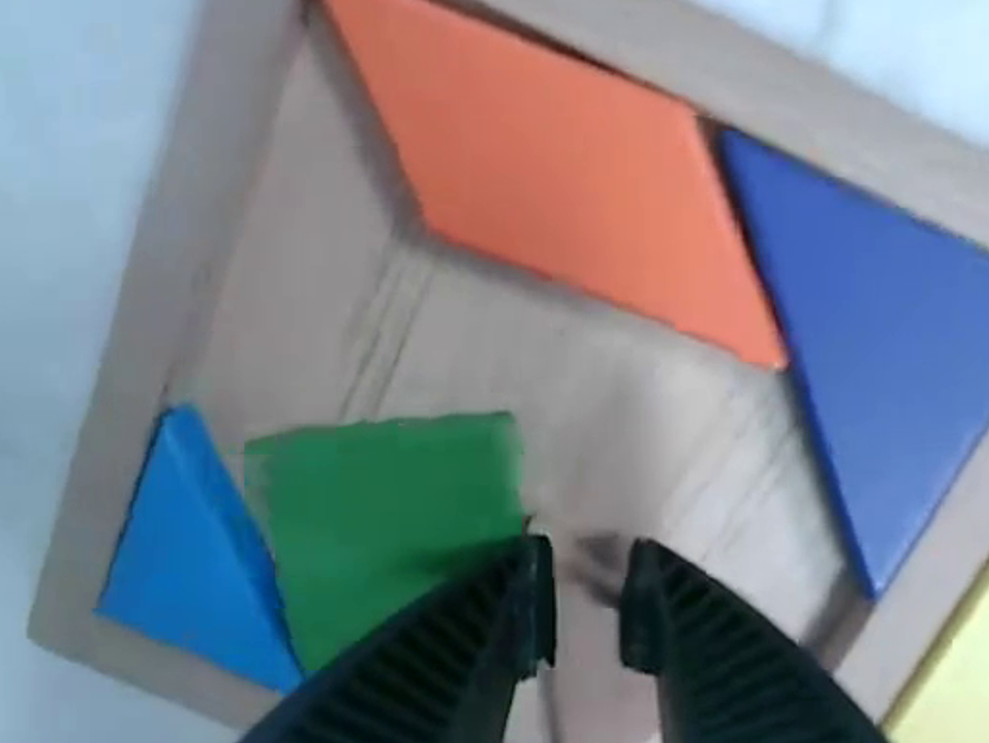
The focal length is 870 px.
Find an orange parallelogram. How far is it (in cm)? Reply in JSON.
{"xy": [547, 164], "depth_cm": 10.3}
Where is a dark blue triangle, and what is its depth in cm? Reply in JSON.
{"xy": [891, 364], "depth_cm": 10.8}
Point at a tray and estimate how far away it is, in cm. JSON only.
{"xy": [170, 289], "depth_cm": 11.6}
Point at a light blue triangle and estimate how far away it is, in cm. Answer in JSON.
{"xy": [189, 549], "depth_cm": 12.8}
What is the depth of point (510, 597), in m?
0.11
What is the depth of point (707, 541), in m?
0.12
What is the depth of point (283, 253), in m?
0.12
